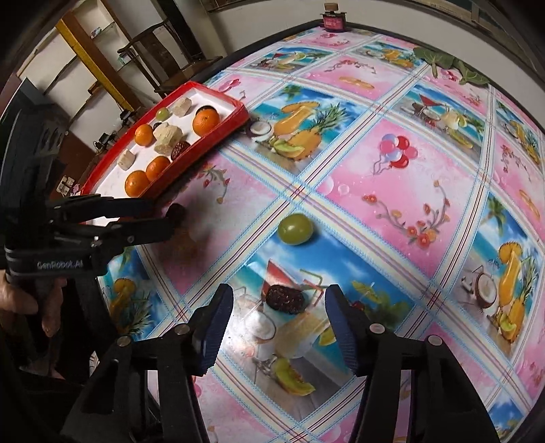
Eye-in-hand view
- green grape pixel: (295, 229)
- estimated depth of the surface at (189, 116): 27.0 cm
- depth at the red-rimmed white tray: 21.1 cm
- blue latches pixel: not visible
